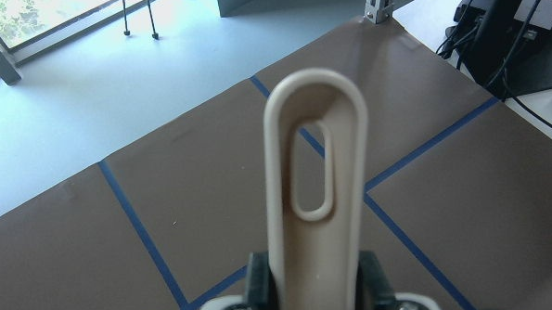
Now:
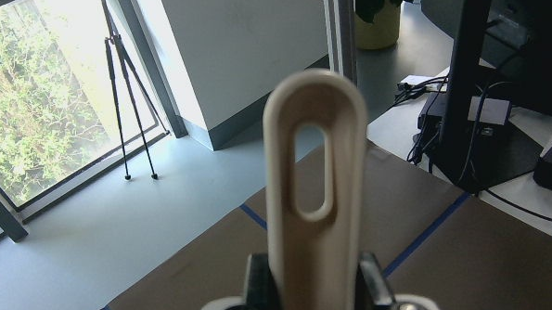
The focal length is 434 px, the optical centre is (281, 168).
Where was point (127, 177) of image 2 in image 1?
[126, 33]
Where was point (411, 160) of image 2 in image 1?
[440, 54]
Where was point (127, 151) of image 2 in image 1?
[127, 4]
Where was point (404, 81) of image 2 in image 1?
out of view
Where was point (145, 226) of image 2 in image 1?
[142, 87]
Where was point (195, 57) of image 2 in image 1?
out of view
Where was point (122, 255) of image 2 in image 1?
[118, 114]
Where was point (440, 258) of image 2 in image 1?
[453, 161]
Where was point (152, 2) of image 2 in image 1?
out of view
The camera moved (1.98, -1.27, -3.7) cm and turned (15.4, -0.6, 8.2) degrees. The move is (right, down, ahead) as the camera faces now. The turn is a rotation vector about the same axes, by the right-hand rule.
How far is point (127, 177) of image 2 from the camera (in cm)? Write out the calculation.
In image 1: (126, 33)
Lens distortion: small
With the camera's turn undone = (126, 33) rotated by (-15.4, 0.6, -8.2) degrees = (128, 175)
Shift in y = 175 - 177 = -2 px, too small to triangulate
Depth by eye ~ 199.7 cm
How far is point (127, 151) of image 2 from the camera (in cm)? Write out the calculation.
In image 1: (127, 4)
Lens distortion: small
With the camera's turn undone = (127, 4) rotated by (-15.4, 0.6, -8.2) degrees = (128, 149)
Shift in y = 149 - 151 = -2 px, too small to triangulate
Depth by eye ~ 208.2 cm
